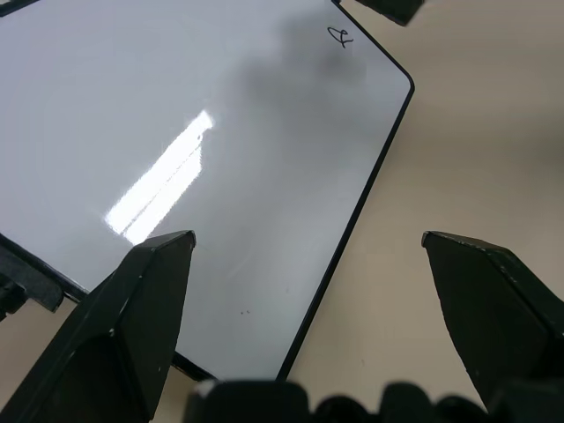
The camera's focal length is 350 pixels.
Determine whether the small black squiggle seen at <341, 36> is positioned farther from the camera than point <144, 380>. yes
